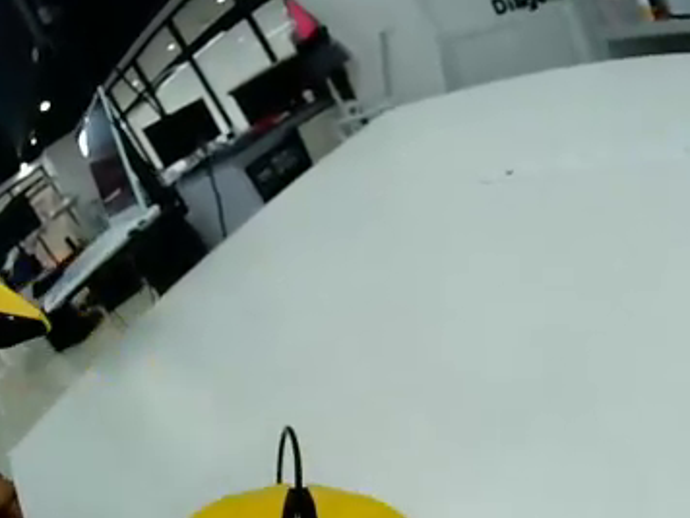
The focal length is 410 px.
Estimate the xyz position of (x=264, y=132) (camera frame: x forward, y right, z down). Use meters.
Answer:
(2.183, -0.436, -0.707)

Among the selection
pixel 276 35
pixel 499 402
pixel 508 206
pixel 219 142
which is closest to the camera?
pixel 499 402

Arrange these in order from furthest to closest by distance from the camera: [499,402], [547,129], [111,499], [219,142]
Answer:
[219,142] → [547,129] → [111,499] → [499,402]

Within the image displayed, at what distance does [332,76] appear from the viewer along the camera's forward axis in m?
2.333

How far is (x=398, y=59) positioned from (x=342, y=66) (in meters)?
0.424

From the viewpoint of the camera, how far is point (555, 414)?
0.599 ft

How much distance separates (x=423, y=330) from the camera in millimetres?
287

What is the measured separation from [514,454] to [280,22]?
358.6cm

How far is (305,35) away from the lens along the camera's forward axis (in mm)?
2160

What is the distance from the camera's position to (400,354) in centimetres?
27.6

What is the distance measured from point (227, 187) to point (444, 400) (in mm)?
2069

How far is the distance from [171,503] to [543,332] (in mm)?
272

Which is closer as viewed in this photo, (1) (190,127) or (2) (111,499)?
(2) (111,499)

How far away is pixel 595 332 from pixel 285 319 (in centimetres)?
27.0

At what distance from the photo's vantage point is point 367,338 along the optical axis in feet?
1.004

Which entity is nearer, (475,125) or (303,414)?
(303,414)

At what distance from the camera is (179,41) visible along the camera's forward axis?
3.531 meters

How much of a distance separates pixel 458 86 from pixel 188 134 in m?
2.056

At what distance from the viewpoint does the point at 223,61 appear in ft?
11.493

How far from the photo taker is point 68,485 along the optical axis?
10.97 inches

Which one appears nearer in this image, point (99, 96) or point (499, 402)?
point (499, 402)

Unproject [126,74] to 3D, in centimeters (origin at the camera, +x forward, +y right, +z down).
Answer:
(404.0, -252.3, -225.8)

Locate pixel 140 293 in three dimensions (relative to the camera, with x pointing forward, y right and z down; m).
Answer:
(3.240, -1.769, 0.292)
